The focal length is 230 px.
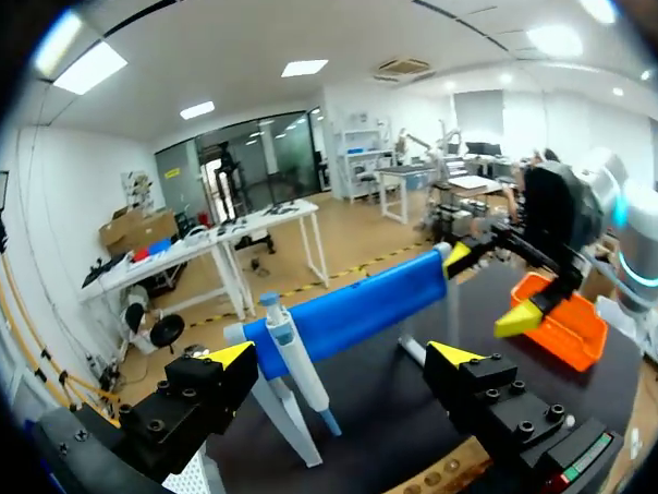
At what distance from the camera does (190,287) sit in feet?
8.346

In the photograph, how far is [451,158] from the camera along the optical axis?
194.8cm

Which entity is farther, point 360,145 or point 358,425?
point 360,145

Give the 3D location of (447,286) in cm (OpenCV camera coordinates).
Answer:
(16.4, 5.3, 28.9)

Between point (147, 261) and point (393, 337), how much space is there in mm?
1820

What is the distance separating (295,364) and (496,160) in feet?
18.009

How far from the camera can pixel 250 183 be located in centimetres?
532.0

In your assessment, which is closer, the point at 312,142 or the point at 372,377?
the point at 372,377

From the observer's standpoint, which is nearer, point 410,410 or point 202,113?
point 410,410

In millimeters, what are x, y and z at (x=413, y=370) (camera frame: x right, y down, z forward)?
(170, 249, 398)

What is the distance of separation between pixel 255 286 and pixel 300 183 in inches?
160.21

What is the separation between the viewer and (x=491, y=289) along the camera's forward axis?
1.814 feet

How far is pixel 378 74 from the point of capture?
11.327 feet

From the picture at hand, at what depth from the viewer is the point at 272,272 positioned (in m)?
2.545

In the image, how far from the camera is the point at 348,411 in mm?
344

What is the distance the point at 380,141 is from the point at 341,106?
44.74 inches

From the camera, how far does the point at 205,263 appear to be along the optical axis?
3151mm
